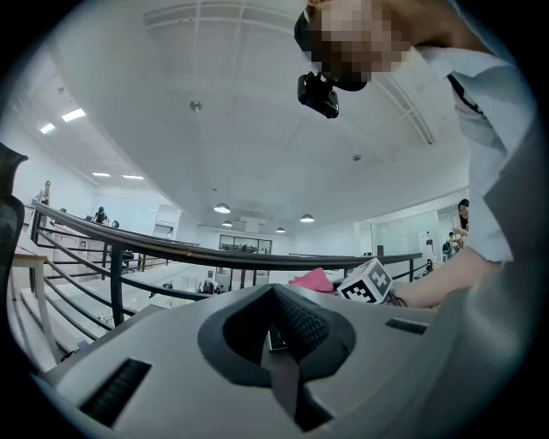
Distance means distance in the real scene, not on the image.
Prompt: Between point (x=266, y=129) and point (x=244, y=146), what's the distance?
Response: Looks like 0.75 m.

Prompt: Who's closer to the camera, point (x=266, y=129) or point (x=184, y=190)?
Response: Point (x=266, y=129) is closest.

Prompt: Estimate depth: point (x=211, y=224).
Response: Around 6.51 m.

Prompt: which one closer to camera, point (x=202, y=171) or point (x=244, y=146)?
Response: Point (x=244, y=146) is closer.

